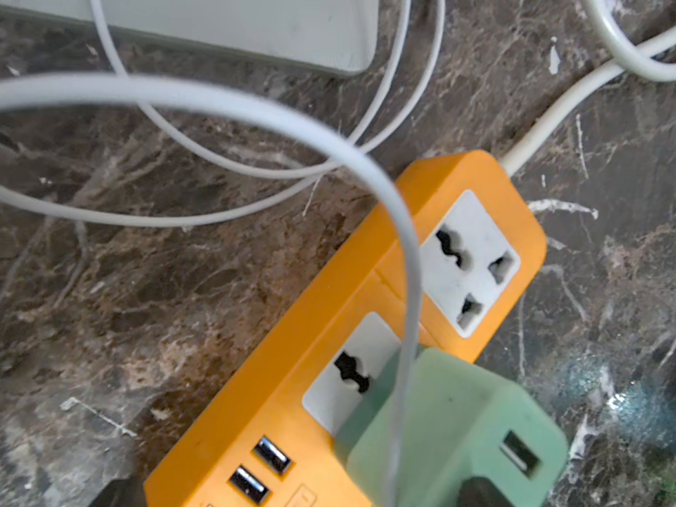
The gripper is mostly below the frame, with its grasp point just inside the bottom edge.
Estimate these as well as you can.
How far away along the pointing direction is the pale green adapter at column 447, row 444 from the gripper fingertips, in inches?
Looks like 0.4 in.
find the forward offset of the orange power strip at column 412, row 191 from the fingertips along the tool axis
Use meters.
Approximately 0.086 m.
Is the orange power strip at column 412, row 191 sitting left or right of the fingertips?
Easy: right.
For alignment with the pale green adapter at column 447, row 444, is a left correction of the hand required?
no
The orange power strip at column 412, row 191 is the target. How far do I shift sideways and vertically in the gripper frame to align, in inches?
Move the gripper 1.6 in to the right and 1.2 in up.
